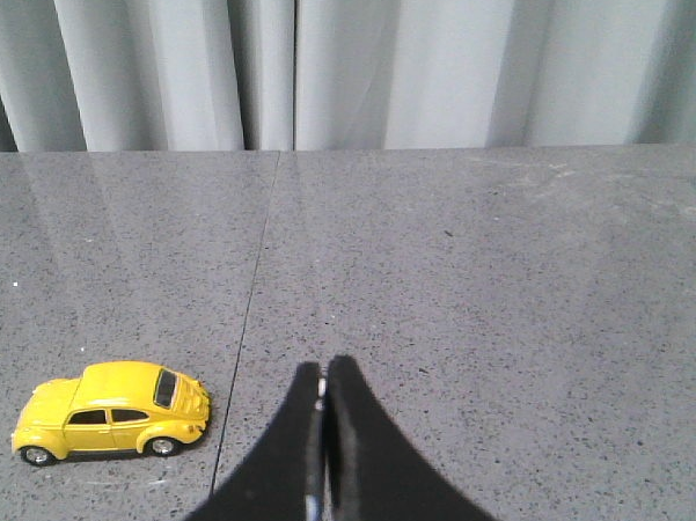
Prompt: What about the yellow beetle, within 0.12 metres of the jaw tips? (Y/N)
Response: N.

